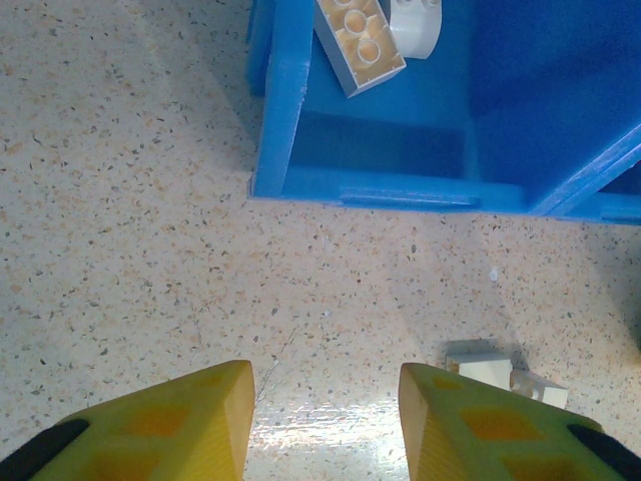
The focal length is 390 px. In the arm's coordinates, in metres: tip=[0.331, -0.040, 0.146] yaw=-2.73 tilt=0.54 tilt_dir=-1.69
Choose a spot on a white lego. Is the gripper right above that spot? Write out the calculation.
White lego: at (353, 29)
Where the gripper would land: (258, 297)
Error right in the image ~ 0.046 m
Error up in the image ~ 0.146 m
Image right, in the arm's axes = (cos(yaw), sin(yaw)) = (cos(-2.73), sin(-2.73)) = (-0.916, -0.400)
Image up, in the arm's axes = (-sin(yaw), cos(yaw)) = (0.400, -0.916)
Move = error right * image right + error up * image up = 0.046 * (-0.916, -0.400) + 0.146 * (0.400, -0.916) = (0.016, -0.152) m
New position = tip + move = (0.331, -0.040) + (0.016, -0.152) = (0.347, -0.192) m
Distance to move = sqrt(0.016**2 + (-0.152)**2) = 0.153 m
Lined up (within 0.02 m)? 0.153 >= 0.02, so no
